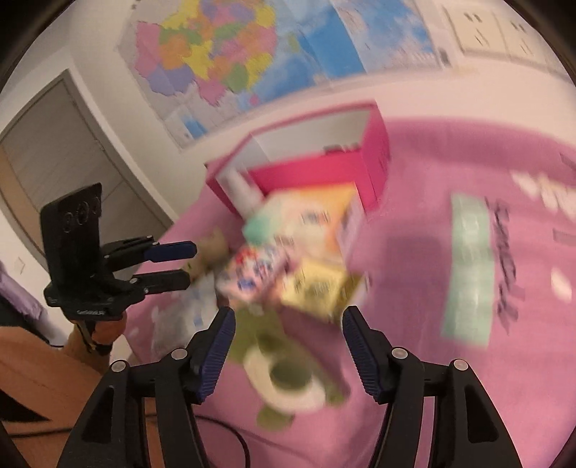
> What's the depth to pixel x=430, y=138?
Approx. 27.5 centimeters.
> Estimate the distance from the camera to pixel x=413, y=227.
Approx. 22.3 centimeters.
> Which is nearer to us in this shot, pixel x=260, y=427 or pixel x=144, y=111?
Pixel x=260, y=427.
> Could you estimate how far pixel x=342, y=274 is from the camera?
Approx. 20.3 centimeters.
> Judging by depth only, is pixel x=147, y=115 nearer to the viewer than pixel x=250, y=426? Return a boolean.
False
